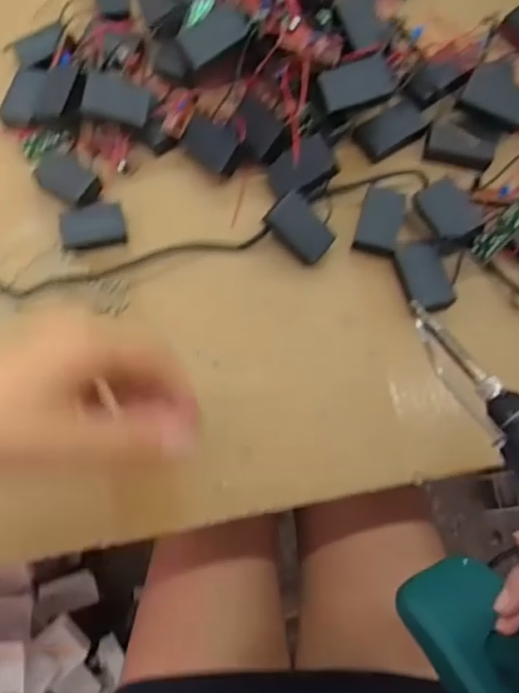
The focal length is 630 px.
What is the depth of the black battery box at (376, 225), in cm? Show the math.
Endpoints: (389, 187), (372, 253)
Real size ≈ 5.0 cm
Apparent size = √((389 - 372)² + (253 - 187)²) = 68 px
Depth = focal length × real size / apparent size = 630 × 5.0 / 68 = 46.3 cm
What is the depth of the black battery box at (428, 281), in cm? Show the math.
Endpoints: (410, 241), (437, 311)
Real size ≈ 5.4 cm
Apparent size = √((437 - 410)² + (311 - 241)²) = 75 px
Depth = focal length × real size / apparent size = 630 × 5.4 / 75 = 45.4 cm
